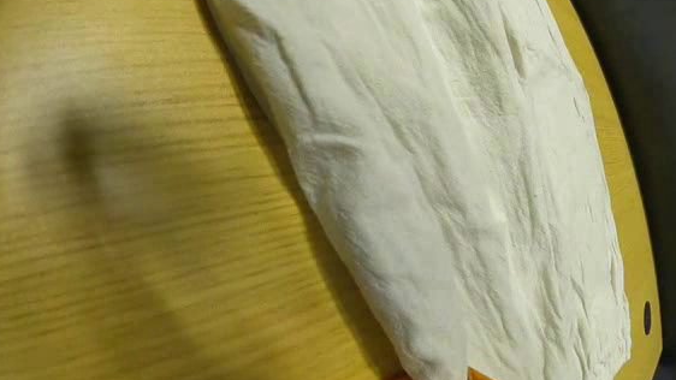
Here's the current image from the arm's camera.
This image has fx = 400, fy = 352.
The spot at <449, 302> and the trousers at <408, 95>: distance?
Around 95 mm.

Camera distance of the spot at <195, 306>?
Around 97 mm.

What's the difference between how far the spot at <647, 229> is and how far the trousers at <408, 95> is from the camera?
Around 365 mm.

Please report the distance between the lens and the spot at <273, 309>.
Around 110 mm.

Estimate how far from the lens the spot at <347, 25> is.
Around 141 mm.

